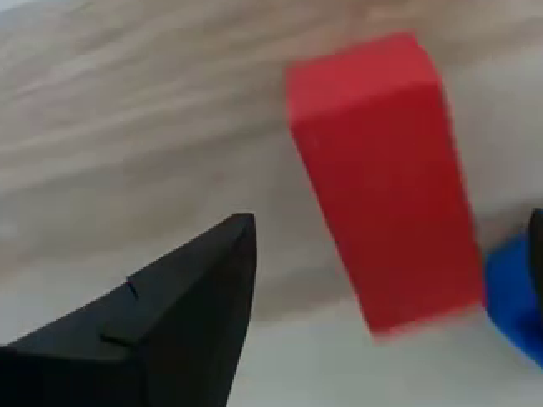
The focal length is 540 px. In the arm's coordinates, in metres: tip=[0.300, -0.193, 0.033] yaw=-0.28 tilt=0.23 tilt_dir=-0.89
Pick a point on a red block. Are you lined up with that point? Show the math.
Red block: pixel (384, 181)
Where the gripper would land: (389, 239)
Gap right in the picture ≈ -0.001 m
Gap up in the picture ≈ 0.014 m
Picture right, in the arm's axes = (cos(yaw), sin(yaw)) = (cos(-0.28), sin(-0.28)) = (0.961, -0.276)
Picture up, in the arm's axes = (-sin(yaw), cos(yaw)) = (0.276, 0.961)
Move = gap right × picture right + gap up × picture up = -0.001 × (0.961, -0.276) + 0.014 × (0.276, 0.961) = (0.003, 0.014) m
New position = tip + move = (0.300, -0.193) + (0.003, 0.014) = (0.303, -0.179) m
Distance to move = √(0.003² + 0.014²) = 0.014 m
Lined up (within 0.02 m)? 0.014 < 0.02, so yes
